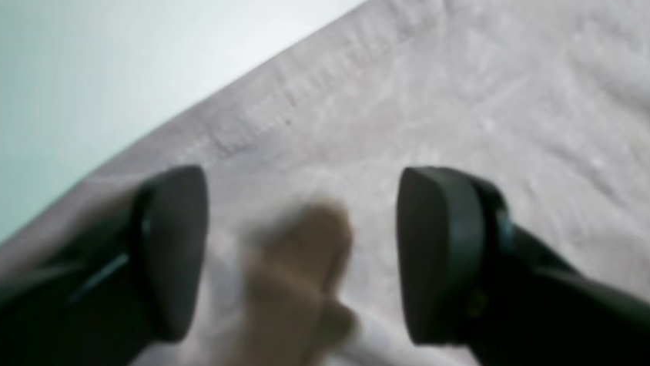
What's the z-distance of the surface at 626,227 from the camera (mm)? Looks like 202 millimeters.
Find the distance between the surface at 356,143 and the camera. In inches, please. Close to 5.8 inches.
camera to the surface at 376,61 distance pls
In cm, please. It's roughly 15.2 centimeters from the lens.
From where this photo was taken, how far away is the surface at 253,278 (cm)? About 13.3 centimeters from the camera.
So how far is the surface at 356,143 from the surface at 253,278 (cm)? Just about 5.8 centimeters.
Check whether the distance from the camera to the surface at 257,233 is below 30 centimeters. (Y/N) Y
